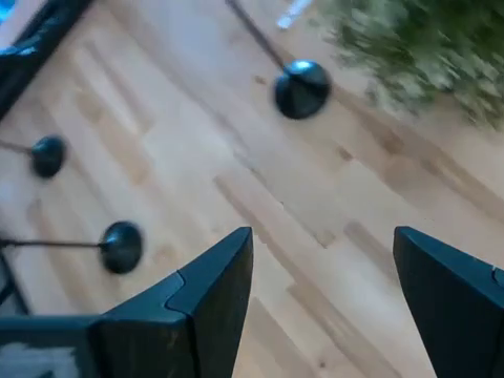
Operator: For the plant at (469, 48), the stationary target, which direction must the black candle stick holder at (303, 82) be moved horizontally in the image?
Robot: Right.
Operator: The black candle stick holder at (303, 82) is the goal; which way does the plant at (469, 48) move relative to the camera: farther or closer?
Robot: Farther.
